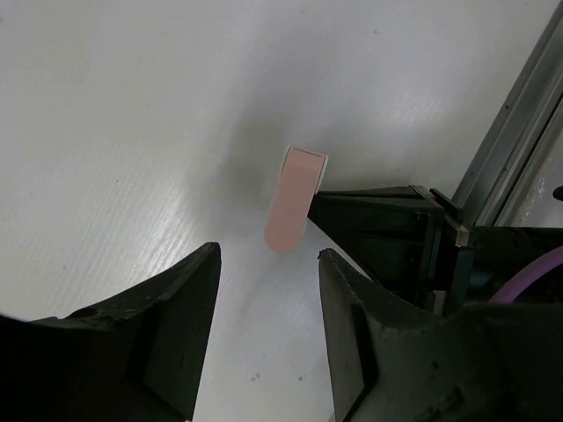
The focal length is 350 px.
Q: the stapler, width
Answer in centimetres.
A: 2.2 centimetres
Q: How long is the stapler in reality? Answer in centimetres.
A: 6.2 centimetres
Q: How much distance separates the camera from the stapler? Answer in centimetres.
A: 20.4 centimetres
